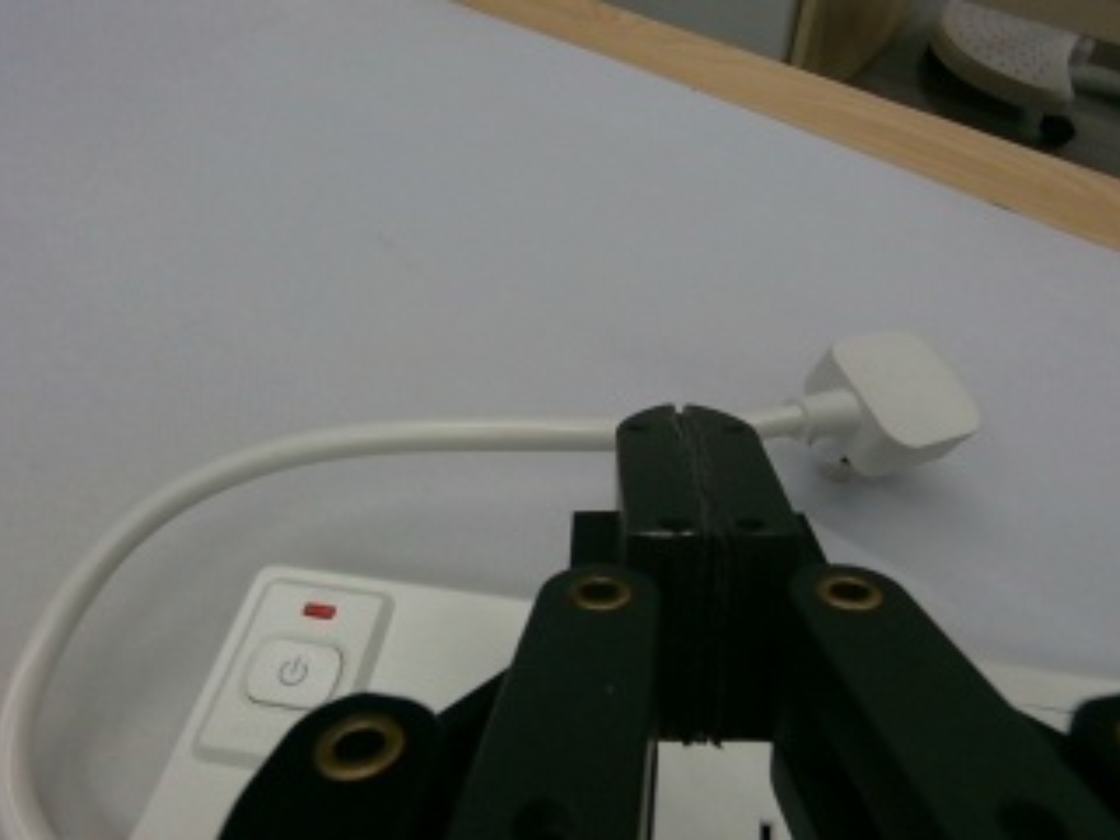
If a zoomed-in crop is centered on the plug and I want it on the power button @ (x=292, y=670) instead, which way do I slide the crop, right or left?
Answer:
left
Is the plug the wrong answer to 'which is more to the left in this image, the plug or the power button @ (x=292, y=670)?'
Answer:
yes
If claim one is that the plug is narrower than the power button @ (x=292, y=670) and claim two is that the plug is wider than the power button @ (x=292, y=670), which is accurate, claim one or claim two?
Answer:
claim two
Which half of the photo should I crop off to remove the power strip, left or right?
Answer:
left
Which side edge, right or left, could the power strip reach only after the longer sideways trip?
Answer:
right
